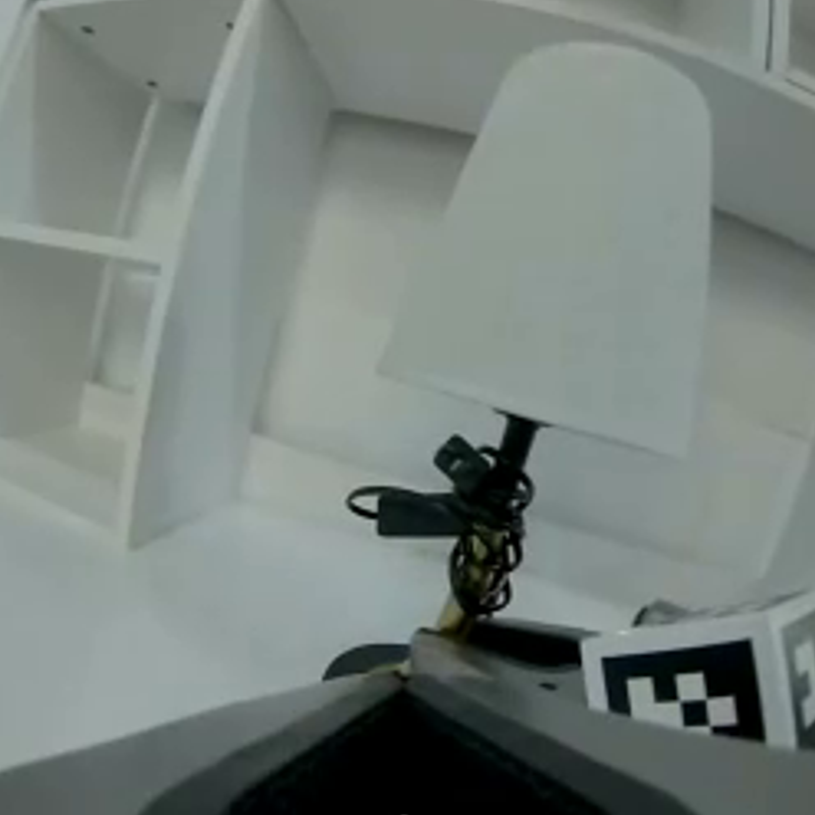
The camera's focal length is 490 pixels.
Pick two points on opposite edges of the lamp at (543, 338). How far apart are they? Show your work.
Real span ≈ 12.3 cm
Edges: (402, 309), (698, 370)
Apparent span = √((698 - 402)² + (370 - 309)²) = 302 px
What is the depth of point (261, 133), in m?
0.41
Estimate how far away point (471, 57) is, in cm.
38.0
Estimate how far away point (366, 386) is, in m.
0.61
